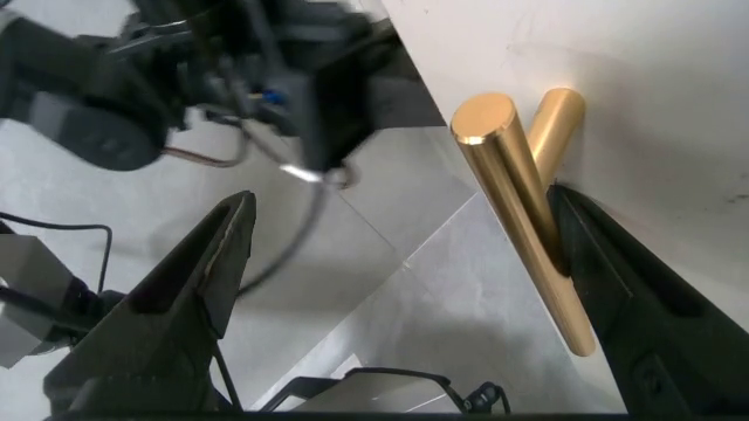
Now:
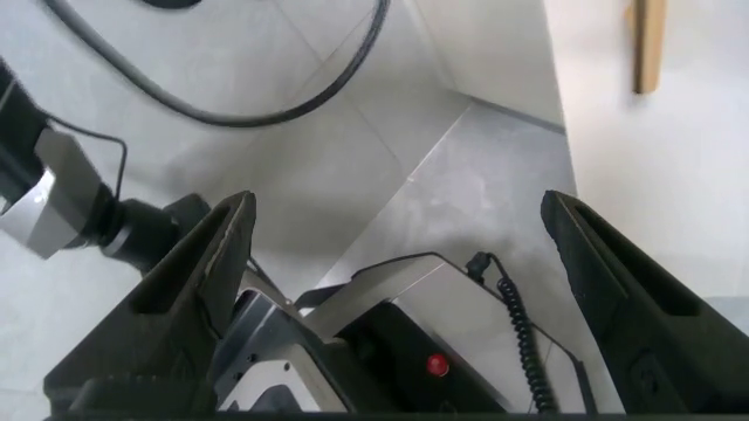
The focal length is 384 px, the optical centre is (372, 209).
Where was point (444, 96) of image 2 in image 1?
[448, 182]
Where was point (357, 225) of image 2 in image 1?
[345, 307]
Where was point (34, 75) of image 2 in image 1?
out of view
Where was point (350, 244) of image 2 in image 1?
[337, 325]
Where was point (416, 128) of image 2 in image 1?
[414, 214]
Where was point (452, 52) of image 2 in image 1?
[458, 141]
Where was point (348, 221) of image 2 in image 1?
[334, 305]
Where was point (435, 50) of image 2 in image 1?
[439, 139]
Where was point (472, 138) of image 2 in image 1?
[476, 229]
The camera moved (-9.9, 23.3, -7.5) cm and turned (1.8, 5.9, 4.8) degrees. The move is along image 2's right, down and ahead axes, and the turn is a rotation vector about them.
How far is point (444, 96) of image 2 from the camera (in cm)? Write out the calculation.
In image 1: (448, 182)
Lens distortion: small
Without the rotation = (448, 182) rotated by (-1.8, -5.9, -4.8) degrees = (406, 190)
Shift in y = 190 - 96 = 94 px
Pixels from centre = 190 - 209 = -19 px
Depth = (focal length × move down - pixels from centre × move ahead) / shift = (384 × 23.3 - (-19) × (-7.5)) / 94 = (8947.2 - 142.5) / 94 = 8804.7 / 94 = 93.7 cm
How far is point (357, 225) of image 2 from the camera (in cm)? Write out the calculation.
In image 1: (345, 307)
Lens distortion: small
Without the rotation = (345, 307) rotated by (-1.8, -5.9, -4.8) degrees = (313, 325)
Shift in y = 325 - 225 = 100 px
Pixels from centre = 325 - 209 = 116 px
Depth = (focal length × move down - pixels from centre × move ahead) / shift = (384 × 23.3 - 116 × (-7.5)) / 100 = (8947.2 - (-870)) / 100 = 9817.2 / 100 = 98.2 cm
